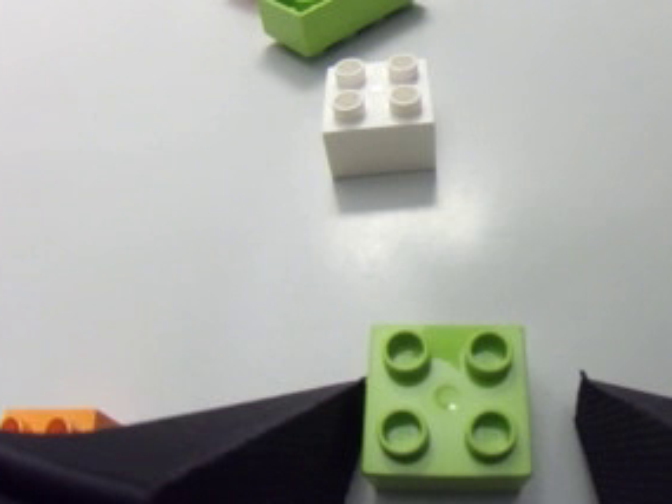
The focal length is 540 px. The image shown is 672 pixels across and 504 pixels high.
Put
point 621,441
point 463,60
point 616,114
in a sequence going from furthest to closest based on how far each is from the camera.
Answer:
point 463,60, point 616,114, point 621,441

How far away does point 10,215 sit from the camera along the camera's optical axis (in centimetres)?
18.2

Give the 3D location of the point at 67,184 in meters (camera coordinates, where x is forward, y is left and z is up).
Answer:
(0.184, 0.103, 0.024)

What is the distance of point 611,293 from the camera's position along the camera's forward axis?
12.2cm

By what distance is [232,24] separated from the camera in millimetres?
228

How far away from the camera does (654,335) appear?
0.371 feet

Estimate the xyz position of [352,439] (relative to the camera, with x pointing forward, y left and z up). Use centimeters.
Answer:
(11.1, -0.2, -4.0)

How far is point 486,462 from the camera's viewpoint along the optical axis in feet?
0.290

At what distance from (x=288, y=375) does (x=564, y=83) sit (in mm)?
135

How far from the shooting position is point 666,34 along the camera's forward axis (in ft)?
0.601

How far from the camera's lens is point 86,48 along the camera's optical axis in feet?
0.810

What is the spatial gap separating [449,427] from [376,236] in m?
0.064

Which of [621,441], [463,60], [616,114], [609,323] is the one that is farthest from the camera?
[463,60]

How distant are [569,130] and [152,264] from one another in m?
0.136

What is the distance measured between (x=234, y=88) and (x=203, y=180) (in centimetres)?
4.7

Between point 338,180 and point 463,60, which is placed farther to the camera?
point 463,60

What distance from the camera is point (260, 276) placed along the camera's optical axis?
0.144 metres

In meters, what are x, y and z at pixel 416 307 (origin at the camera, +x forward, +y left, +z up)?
(0.131, -0.020, -0.014)

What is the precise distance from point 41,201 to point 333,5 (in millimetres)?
131

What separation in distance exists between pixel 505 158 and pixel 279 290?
0.077m

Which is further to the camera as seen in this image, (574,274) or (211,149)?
(211,149)

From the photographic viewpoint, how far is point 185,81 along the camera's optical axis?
0.207m

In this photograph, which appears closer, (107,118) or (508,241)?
(508,241)
